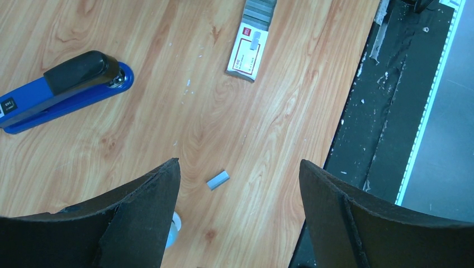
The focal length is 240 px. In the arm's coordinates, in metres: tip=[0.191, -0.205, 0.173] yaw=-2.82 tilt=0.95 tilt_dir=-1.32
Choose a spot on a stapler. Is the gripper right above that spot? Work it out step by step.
Stapler: pixel (91, 77)
Going straight down, the gripper lands at: (225, 156)
Error right in the image ≈ -0.139 m
Error up in the image ≈ 0.078 m
Image right, in the arm's axes = (cos(yaw), sin(yaw)) = (cos(-2.82), sin(-2.82)) = (-0.949, -0.316)
Image up, in the arm's axes = (-sin(yaw), cos(yaw)) = (0.316, -0.949)
Move = error right × image right + error up × image up = -0.139 × (-0.949, -0.316) + 0.078 × (0.316, -0.949) = (0.157, -0.030) m
New position = tip + move = (0.191, -0.205) + (0.157, -0.030) = (0.348, -0.235) m
Length of the move = √(0.157² + (-0.030)²) = 0.160 m
Lined up (within 0.02 m)? 0.160 ≥ 0.02, so no
